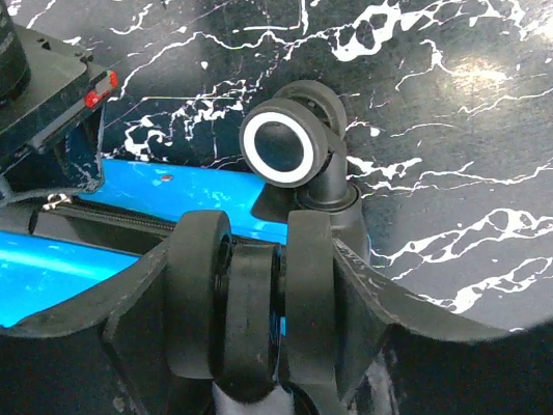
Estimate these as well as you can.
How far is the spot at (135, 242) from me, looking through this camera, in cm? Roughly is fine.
That's 21 cm.
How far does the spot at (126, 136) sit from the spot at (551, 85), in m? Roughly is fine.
Around 0.30 m.
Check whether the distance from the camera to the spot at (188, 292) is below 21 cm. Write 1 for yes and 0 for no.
1
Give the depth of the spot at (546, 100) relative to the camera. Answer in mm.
About 234 mm.
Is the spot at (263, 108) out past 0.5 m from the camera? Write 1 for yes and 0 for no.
0
